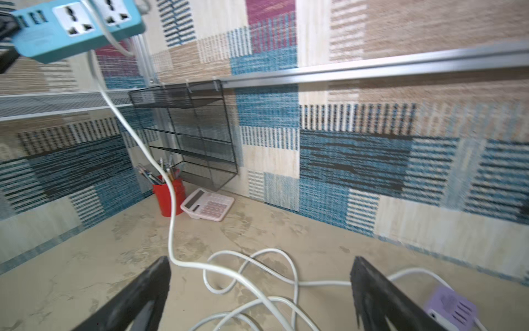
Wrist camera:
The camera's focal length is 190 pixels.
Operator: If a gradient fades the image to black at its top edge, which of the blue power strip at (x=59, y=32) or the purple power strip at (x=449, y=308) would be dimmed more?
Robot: the blue power strip
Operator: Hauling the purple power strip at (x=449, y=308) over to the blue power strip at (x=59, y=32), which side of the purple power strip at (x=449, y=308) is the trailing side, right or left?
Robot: right
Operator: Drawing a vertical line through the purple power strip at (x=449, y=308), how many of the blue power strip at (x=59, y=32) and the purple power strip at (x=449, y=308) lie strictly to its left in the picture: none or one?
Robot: one
